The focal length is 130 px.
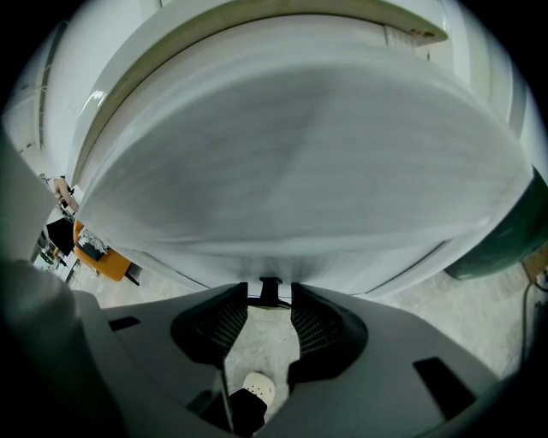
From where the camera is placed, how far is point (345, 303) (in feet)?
0.21

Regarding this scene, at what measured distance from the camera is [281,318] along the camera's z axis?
1.568 ft

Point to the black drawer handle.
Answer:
[269, 294]

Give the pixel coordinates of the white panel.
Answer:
[282, 154]

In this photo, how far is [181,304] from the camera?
5.9 cm

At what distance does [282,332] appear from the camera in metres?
0.44

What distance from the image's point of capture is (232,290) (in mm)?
91
